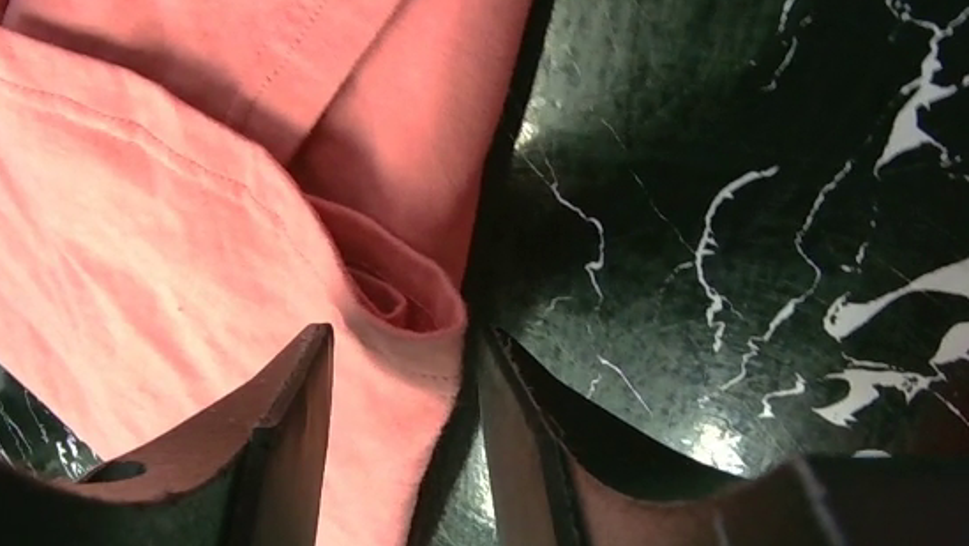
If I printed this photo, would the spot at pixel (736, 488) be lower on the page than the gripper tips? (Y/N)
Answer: Y.
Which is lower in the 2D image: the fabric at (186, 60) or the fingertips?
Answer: In the 2D image, the fingertips appear lower than the fabric at (186, 60).
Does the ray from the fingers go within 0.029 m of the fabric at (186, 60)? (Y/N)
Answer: N
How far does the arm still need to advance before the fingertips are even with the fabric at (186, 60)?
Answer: 5.7 cm more.
